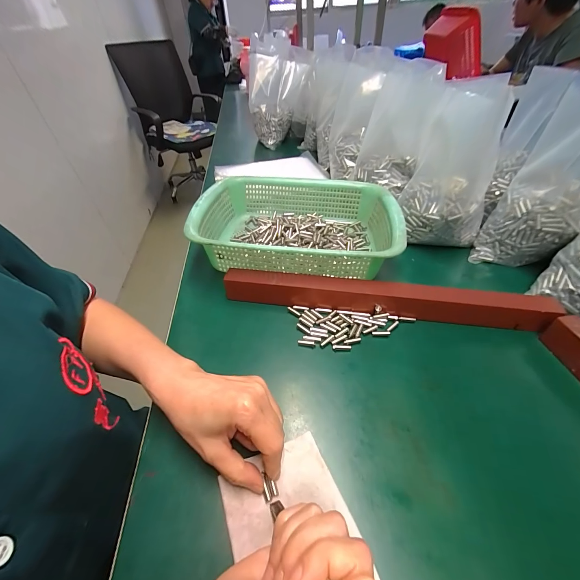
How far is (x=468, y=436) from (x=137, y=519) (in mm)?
407

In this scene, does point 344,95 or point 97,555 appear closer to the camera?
point 97,555

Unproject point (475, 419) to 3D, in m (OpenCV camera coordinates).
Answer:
(0.260, 0.181, 0.392)

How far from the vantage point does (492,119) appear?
341 millimetres

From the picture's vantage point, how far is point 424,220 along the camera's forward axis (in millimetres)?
425

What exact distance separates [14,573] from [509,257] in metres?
0.566

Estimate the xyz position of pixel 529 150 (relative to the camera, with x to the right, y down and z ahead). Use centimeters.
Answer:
(34.9, -20.4, 40.4)

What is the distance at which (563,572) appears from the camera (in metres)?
0.311

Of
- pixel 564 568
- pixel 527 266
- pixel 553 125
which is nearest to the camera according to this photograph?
pixel 564 568

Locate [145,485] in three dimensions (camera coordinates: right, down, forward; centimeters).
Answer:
(-12.0, 16.1, 23.4)

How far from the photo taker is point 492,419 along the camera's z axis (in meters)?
0.381

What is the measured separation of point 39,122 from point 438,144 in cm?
140.8

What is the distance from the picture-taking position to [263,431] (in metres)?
0.208

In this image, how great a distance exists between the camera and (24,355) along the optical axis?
15.7 cm

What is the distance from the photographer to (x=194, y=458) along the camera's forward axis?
0.245 metres

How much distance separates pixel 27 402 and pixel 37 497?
0.046 m

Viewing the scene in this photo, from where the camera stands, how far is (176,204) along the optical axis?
88.60 inches

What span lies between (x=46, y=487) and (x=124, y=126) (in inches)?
88.36

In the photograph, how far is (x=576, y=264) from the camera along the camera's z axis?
1.086 feet

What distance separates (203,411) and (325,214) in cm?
40.5

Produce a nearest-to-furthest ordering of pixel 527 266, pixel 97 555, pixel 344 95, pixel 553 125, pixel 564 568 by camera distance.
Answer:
pixel 97 555
pixel 564 568
pixel 553 125
pixel 527 266
pixel 344 95

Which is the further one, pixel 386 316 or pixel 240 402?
pixel 386 316
